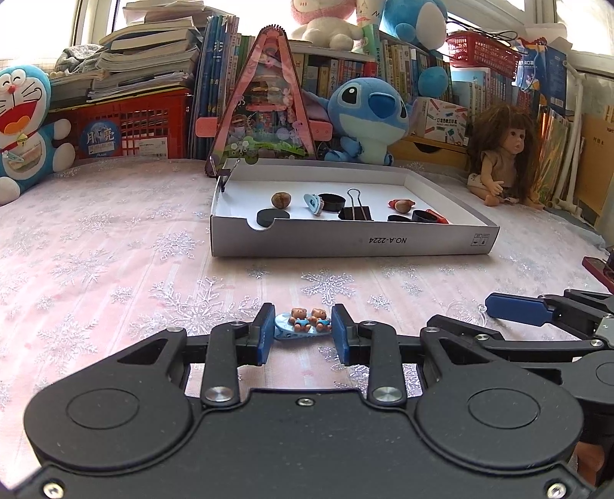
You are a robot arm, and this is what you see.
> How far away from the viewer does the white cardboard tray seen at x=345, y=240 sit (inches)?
Approximately 9.2 in.
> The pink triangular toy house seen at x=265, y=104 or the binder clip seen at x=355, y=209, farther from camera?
The pink triangular toy house.
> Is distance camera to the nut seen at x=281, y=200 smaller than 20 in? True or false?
True.
